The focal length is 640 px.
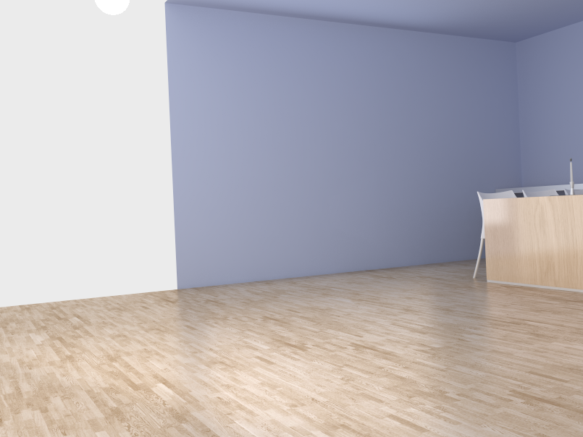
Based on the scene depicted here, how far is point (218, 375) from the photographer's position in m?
2.79

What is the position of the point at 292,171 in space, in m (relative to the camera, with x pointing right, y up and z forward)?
(0.02, 0.48, 6.62)

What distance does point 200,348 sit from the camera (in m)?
3.37

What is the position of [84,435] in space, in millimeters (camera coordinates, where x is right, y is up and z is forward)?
(-674, -708, 2104)

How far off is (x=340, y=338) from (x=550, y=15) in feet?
17.1

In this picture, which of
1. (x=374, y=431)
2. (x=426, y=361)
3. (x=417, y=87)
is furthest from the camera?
(x=417, y=87)

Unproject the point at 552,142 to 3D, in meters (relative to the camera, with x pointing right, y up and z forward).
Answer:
(3.14, 0.91, 7.71)

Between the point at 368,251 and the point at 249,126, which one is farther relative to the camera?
the point at 368,251

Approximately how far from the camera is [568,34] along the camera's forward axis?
24.4ft

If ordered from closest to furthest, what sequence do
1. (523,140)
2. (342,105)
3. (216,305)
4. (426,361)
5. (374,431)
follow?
(374,431) → (426,361) → (216,305) → (342,105) → (523,140)

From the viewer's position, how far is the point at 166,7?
19.7ft

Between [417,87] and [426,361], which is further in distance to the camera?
[417,87]

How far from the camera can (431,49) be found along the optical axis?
7.49 metres

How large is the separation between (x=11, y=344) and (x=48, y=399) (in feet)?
4.36

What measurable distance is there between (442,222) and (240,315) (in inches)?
152

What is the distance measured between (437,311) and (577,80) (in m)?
4.51

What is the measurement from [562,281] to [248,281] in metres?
2.91

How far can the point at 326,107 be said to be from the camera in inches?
268

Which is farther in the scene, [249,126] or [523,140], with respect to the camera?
[523,140]

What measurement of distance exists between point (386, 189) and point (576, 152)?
7.54 ft

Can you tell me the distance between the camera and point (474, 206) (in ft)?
25.5

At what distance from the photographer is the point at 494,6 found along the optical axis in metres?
6.55

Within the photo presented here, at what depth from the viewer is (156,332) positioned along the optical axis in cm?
388
